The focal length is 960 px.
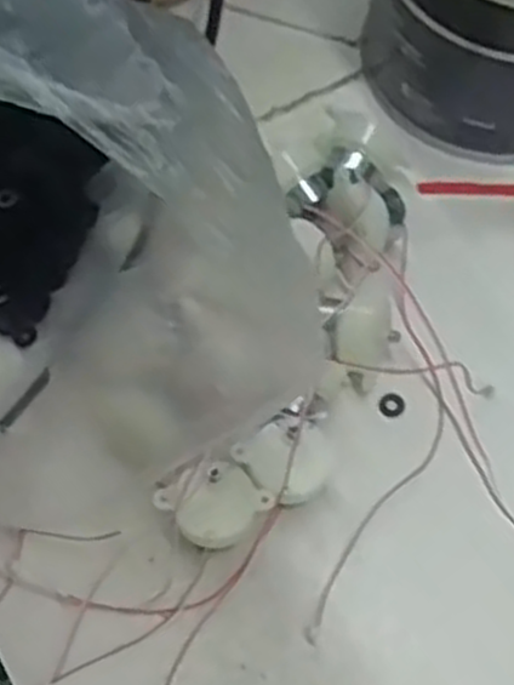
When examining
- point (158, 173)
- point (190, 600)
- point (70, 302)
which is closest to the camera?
point (158, 173)

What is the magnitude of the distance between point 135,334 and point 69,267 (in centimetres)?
8.1

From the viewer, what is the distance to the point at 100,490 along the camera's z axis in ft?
1.19

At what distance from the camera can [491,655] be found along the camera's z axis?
36.0 cm

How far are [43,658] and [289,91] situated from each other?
0.28 metres

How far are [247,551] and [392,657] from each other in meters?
0.07

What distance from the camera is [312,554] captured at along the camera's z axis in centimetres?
37.5

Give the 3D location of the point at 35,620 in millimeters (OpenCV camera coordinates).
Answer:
(-86, 108, 360)

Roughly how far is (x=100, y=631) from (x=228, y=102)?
0.661ft

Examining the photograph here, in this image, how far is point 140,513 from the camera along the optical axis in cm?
36.0

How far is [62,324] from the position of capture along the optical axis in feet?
1.30

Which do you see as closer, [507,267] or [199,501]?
[199,501]

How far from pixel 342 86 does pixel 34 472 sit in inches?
9.32

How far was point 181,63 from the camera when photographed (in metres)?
0.28

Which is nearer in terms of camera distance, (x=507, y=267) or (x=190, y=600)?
(x=190, y=600)

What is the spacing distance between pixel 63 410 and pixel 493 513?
0.582 ft

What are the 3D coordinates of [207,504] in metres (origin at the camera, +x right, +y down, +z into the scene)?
(-0.019, 0.063, 0.365)

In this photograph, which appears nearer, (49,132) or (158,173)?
(158,173)

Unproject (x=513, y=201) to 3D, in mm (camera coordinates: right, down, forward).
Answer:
(113, -60, 447)

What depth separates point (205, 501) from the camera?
0.37m

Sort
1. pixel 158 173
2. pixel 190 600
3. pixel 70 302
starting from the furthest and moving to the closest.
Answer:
1. pixel 70 302
2. pixel 190 600
3. pixel 158 173

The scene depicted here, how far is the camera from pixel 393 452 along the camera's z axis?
1.305ft

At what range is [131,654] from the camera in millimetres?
355
